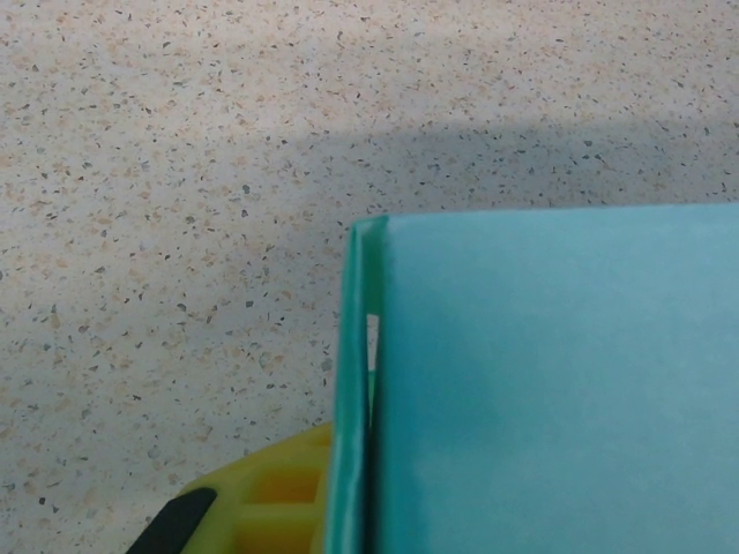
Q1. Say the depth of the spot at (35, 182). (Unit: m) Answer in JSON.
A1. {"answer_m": 0.186}

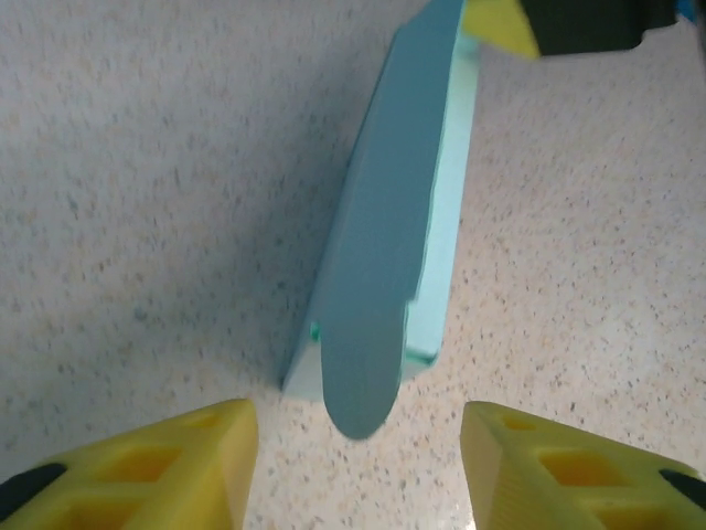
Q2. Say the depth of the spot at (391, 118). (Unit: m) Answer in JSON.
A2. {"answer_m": 0.153}

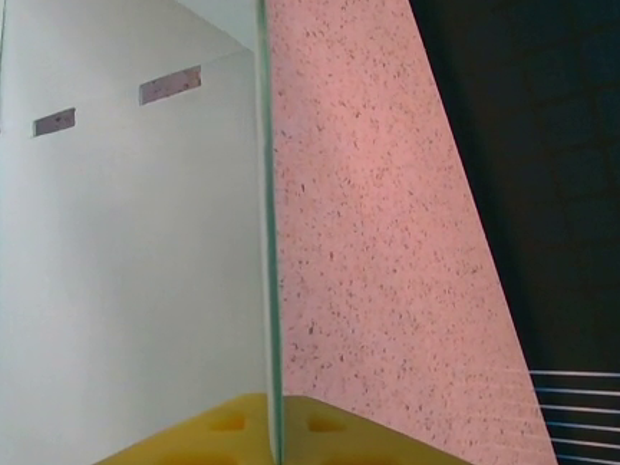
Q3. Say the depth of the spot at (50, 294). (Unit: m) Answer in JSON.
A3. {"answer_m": 0.151}

